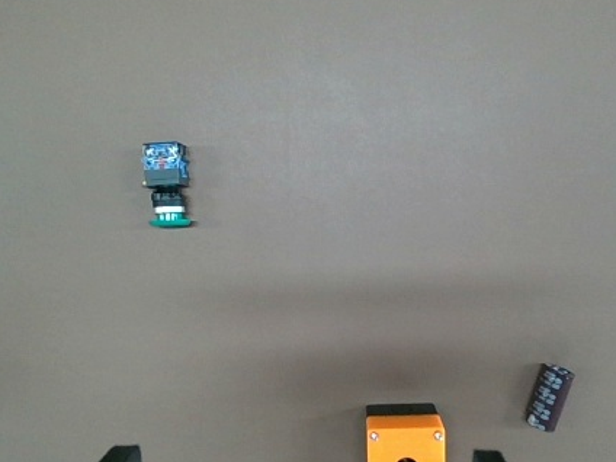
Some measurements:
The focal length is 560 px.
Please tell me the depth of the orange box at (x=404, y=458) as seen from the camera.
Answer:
About 50.9 centimeters
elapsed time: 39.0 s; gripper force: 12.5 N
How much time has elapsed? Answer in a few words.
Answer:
39.0 seconds
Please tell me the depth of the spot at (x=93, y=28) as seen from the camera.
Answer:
About 56.2 centimeters
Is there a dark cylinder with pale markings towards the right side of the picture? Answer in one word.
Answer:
Yes
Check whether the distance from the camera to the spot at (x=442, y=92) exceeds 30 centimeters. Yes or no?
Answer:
Yes
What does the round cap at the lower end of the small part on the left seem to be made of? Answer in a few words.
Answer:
Plastic
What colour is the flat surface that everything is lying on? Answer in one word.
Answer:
Grey
